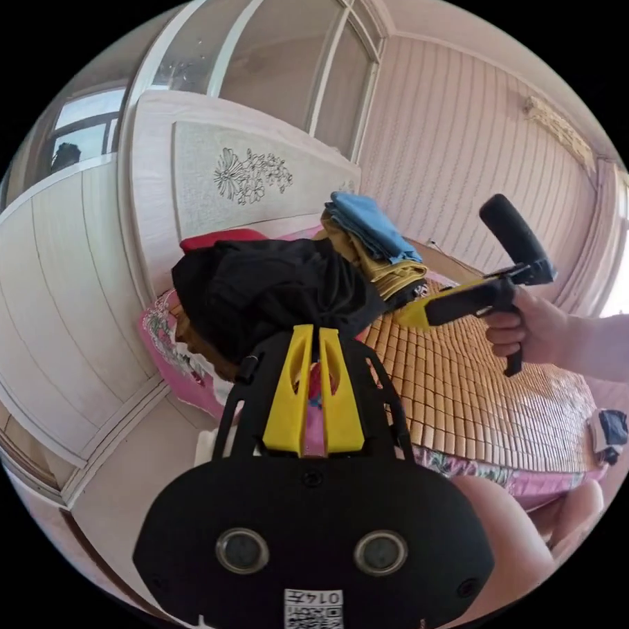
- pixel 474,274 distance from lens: 1398 millimetres
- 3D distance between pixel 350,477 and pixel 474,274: 2020 millimetres
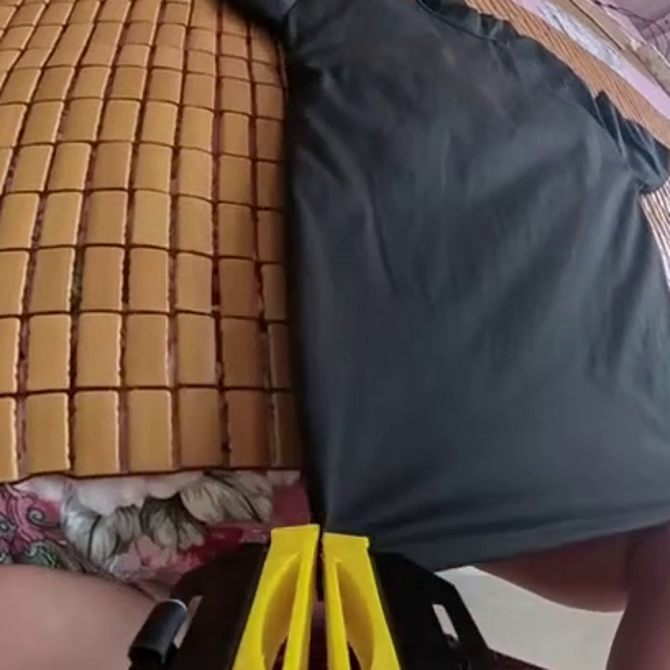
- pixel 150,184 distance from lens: 304 millimetres
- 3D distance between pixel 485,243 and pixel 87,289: 319 millimetres
